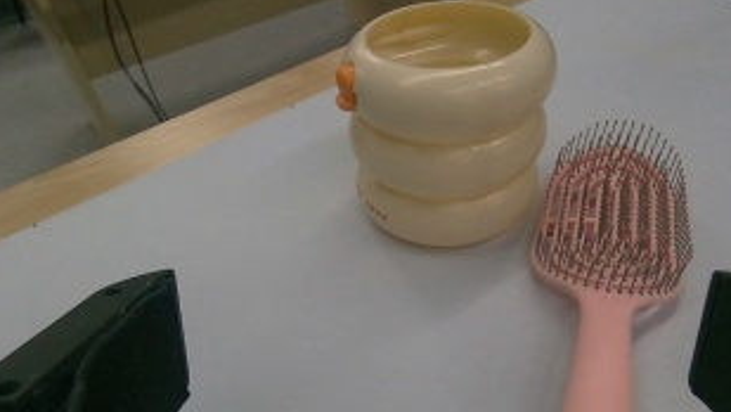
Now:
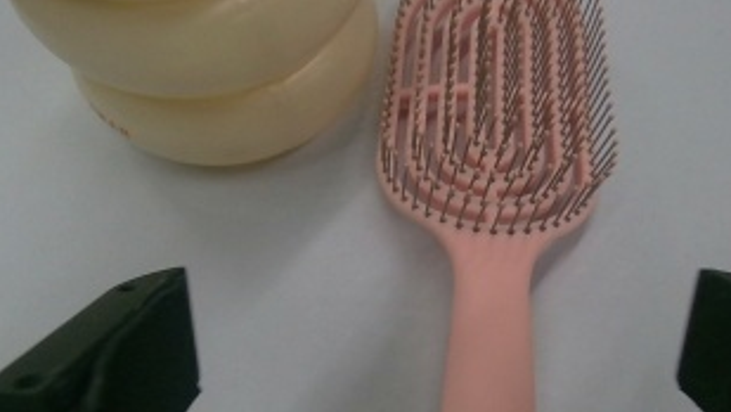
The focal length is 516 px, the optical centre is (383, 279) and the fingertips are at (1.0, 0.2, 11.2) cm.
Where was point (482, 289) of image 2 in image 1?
[597, 323]
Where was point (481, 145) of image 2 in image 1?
[601, 247]
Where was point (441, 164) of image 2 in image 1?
[574, 256]
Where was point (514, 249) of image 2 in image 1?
[621, 301]
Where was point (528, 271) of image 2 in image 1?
[630, 315]
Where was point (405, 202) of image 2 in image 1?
[550, 273]
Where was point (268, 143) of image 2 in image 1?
[467, 234]
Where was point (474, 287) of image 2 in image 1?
[592, 322]
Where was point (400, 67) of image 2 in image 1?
[550, 206]
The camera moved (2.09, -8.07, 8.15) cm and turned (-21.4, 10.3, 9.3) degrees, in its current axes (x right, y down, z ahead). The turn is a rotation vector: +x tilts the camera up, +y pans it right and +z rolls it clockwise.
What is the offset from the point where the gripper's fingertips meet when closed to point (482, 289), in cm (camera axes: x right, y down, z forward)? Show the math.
In image 1: (597, 323)
Lens distortion: small
Corrected for the turn = (597, 323) rotated by (21.4, -10.3, -9.3) degrees = (490, 101)
Parallax in y = 101 - 289 = -188 px
Pixels from centre = 101 - 279 = -178 px
Depth = (focal length × move down - pixels from centre × move ahead) / parallax = (516 × (-8.07) - (-178) × 8.15) / (-188) = (-4164.12 - (-1450.7)) / (-188) = -2713.42 / (-188) = 14.4 cm
Right of the camera = (x - centre x) × depth / focal length = (482 - 383) × 14.4 / 516 = 2.8 cm
Down from the camera = (y - centre y) × depth / focal length = (289 - 279) × 14.4 / 516 = 0.3 cm
Offset = (right, down, depth) - fingertips = (2.8, 0.3, 14.4) - (1.0, 0.2, 11.2) = (1.8, 0.1, 3.2) cm
Between the fingers? no
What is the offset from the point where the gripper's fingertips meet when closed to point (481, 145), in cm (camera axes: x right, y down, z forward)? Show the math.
In image 1: (601, 247)
Lens distortion: small
Corrected for the turn = (601, 247) rotated by (21.4, -10.3, -9.3) degrees = (491, 17)
Parallax in y = 17 - 145 = -128 px
Pixels from centre = 17 - 279 = -262 px
Depth = (focal length × move down - pixels from centre × move ahead) / parallax = (516 × (-8.07) - (-262) × 8.15) / (-128) = (-4164.12 - (-2135.3)) / (-128) = -2028.82 / (-128) = 15.9 cm
Right of the camera = (x - centre x) × depth / focal length = (481 - 383) × 15.9 / 516 = 3.0 cm
Down from the camera = (y - centre y) × depth / focal length = (145 - 279) × 15.9 / 516 = -4.1 cm
Offset = (right, down, depth) - fingertips = (3.0, -4.1, 15.9) - (1.0, 0.2, 11.2) = (2.0, -4.3, 4.7) cm
Between the fingers? no
